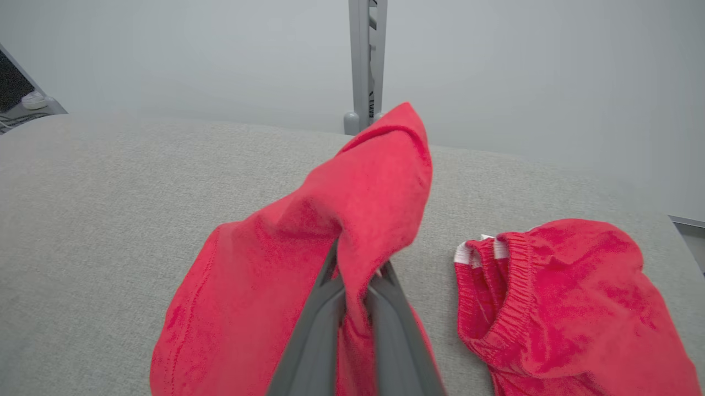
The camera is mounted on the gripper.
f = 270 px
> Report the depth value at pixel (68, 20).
About 56.9 cm.
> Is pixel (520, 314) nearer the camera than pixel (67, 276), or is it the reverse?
Pixel (520, 314), it seems.
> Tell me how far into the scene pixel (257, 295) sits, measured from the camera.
Roughly 16.3 cm.
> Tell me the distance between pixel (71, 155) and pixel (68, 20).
About 48.3 cm.
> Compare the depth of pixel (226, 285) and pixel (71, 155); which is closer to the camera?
It's pixel (226, 285).
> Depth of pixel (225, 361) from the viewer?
The camera is 16.2 cm from pixel (225, 361).
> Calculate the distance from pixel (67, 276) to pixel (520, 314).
About 38.2 cm apart.
